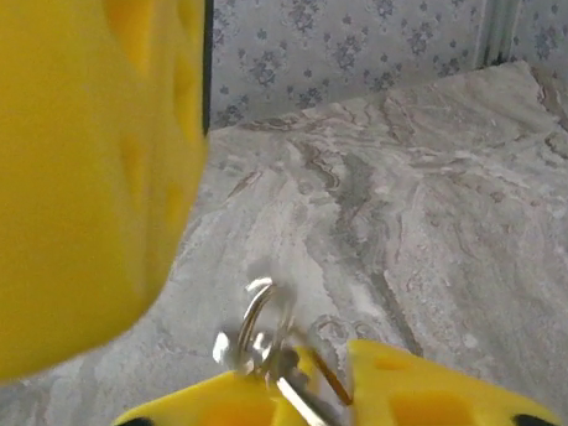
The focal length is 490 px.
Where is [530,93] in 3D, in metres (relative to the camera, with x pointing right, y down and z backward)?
(0.313, -0.151, -0.579)

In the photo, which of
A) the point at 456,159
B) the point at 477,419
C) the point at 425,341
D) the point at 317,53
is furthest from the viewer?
the point at 317,53

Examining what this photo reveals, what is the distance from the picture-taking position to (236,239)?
434 millimetres

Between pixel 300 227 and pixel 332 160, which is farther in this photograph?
pixel 332 160

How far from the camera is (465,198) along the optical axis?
44.4cm

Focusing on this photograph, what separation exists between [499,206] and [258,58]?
347mm

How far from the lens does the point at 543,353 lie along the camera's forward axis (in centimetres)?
32.2

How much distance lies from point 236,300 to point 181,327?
0.04 meters

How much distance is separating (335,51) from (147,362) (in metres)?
0.46

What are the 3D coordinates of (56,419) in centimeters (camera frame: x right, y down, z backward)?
(-14.4, 13.0, -32.9)

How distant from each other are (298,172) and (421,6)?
1.058ft

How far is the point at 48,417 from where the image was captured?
0.33m

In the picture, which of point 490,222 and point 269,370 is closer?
point 269,370

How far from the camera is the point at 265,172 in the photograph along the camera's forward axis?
50.3cm

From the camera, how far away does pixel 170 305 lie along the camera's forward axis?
387mm

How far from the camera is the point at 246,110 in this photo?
647 millimetres

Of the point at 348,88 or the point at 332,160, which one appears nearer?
the point at 332,160

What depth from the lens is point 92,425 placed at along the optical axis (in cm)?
32.3

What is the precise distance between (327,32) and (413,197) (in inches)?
11.01

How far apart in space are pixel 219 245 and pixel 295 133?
7.26 inches

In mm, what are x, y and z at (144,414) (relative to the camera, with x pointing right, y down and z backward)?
(-19, 27, -70)

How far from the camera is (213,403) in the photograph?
0.240 feet

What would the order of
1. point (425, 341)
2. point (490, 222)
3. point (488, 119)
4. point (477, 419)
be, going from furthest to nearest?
1. point (488, 119)
2. point (490, 222)
3. point (425, 341)
4. point (477, 419)
